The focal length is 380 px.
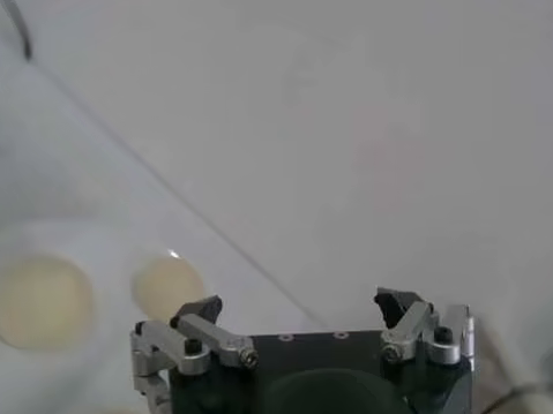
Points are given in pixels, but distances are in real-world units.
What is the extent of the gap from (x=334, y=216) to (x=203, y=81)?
0.960ft

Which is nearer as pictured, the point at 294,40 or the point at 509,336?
the point at 294,40

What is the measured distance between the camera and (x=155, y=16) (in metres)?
0.575

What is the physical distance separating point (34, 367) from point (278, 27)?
19.49 inches

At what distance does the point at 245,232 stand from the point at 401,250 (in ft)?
0.845

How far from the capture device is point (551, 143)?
516mm

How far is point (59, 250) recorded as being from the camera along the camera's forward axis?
1.266 feet

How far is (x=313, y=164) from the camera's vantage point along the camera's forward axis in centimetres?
59.2

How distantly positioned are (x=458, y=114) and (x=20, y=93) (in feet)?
2.075

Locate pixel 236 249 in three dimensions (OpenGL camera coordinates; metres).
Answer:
(-0.070, -0.074, -0.660)

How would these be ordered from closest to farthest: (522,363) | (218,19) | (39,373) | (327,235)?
(39,373)
(522,363)
(218,19)
(327,235)

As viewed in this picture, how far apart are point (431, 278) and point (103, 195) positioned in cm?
51.0

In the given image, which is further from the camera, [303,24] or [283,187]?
[283,187]

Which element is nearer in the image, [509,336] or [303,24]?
[303,24]

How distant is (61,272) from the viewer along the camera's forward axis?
14.61 inches

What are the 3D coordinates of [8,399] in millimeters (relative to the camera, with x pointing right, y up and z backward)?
(-188, -135, -264)

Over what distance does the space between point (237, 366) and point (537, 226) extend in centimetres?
56.8

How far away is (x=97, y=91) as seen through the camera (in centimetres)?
63.0

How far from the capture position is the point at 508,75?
504 millimetres

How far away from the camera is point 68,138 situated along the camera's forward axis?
563 mm

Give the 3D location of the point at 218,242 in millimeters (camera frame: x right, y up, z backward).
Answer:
(-97, -60, -638)

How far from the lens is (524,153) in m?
0.526

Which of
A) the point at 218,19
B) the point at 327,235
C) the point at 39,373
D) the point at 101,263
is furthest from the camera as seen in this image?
the point at 327,235
